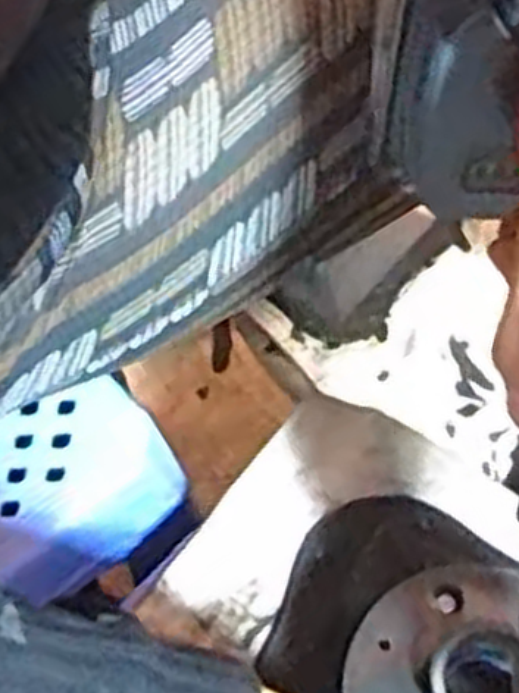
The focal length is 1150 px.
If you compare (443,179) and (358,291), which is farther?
(358,291)

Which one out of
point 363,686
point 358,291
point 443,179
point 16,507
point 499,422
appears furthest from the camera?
point 358,291

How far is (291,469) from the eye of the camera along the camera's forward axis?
53.5 cm

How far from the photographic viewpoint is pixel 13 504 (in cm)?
53.1

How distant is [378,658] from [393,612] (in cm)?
1.7

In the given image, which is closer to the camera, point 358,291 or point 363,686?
point 363,686

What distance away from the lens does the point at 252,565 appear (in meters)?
0.51

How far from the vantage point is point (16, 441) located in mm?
547

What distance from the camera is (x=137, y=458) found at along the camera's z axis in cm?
54.6

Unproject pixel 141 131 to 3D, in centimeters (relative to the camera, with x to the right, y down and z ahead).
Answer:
(-4.9, -8.9, 47.9)

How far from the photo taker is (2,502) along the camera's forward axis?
0.53 metres

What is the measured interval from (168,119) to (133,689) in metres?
0.24

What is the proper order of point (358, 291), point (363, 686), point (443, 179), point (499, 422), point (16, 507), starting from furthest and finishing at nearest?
point (358, 291) → point (499, 422) → point (16, 507) → point (363, 686) → point (443, 179)

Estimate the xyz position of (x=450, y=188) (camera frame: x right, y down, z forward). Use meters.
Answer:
(0.060, -0.050, 0.359)

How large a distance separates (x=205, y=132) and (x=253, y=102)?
2.4 cm

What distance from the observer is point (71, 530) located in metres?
0.53

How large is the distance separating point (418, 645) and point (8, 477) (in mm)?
223

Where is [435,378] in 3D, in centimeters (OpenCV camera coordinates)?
(13.4, 2.4, 86.7)

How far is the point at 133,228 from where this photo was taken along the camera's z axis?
48.9cm

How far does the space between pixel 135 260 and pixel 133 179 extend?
3.6 cm

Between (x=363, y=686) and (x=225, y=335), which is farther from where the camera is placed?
(x=225, y=335)

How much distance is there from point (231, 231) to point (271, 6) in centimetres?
9.6

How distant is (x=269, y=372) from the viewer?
0.87 meters
